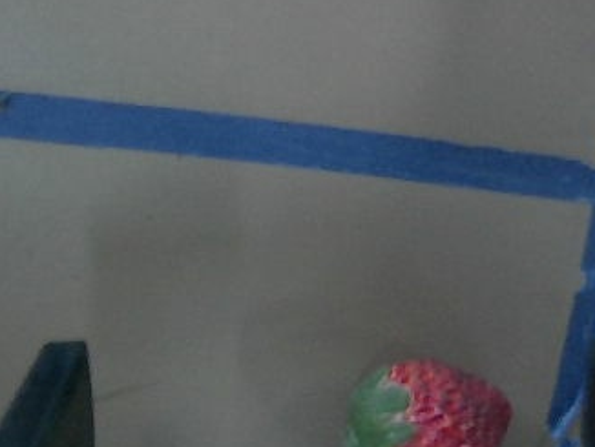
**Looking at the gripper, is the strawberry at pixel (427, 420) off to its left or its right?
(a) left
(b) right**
b

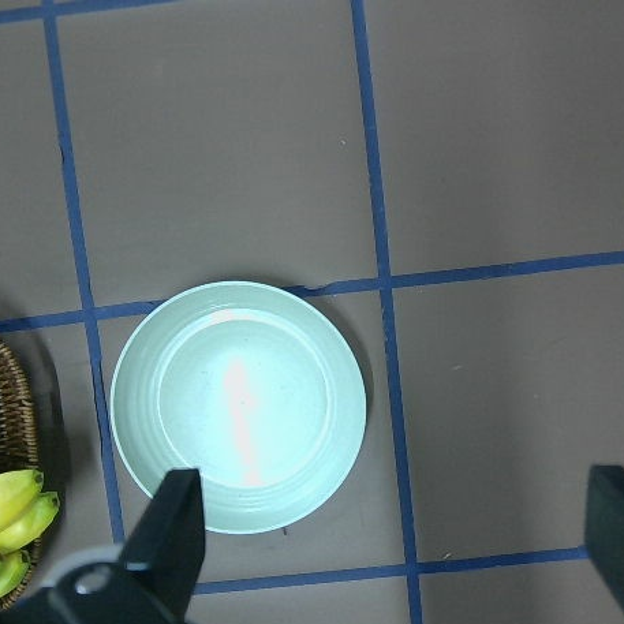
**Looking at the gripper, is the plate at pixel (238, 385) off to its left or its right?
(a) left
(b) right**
a

